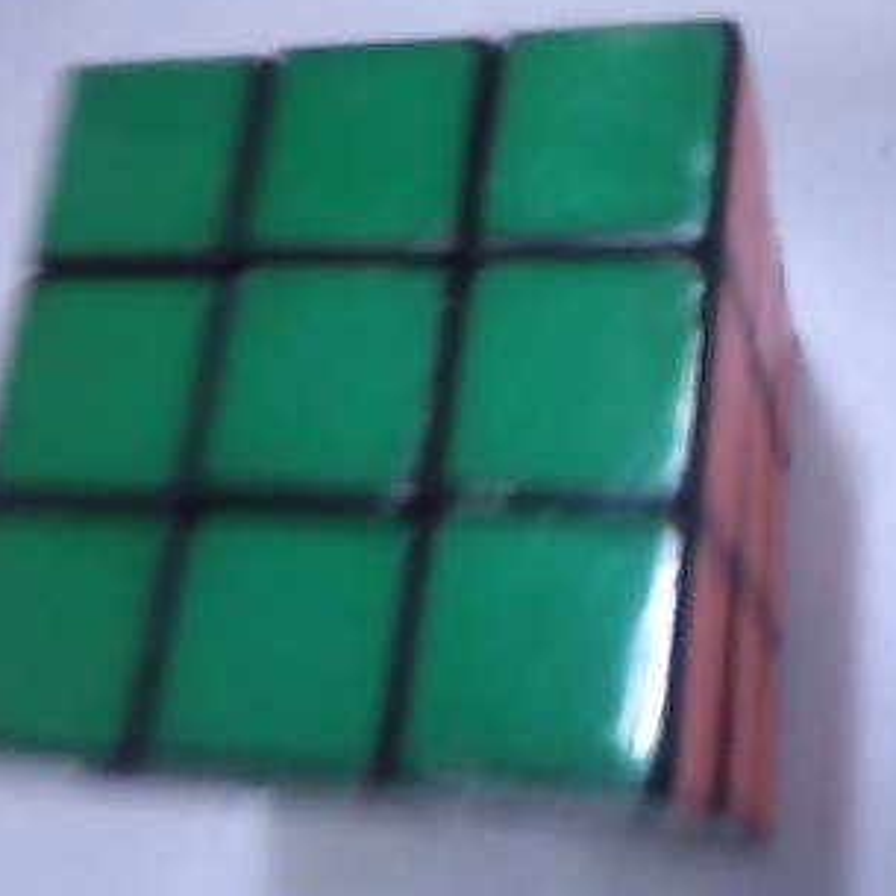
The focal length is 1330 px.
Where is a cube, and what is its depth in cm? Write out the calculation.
Position in the image: (386, 459)
Endpoints: (348, 781), (421, 41)
Apparent size = √((421 - 348)² + (781 - 41)²) = 744 px
True size ≈ 5.8 cm
Depth = focal length × true size / apparent size = 1330 × 5.8 / 744 = 10.4 cm
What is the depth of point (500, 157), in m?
0.102
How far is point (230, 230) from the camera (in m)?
0.107
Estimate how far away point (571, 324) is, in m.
0.097
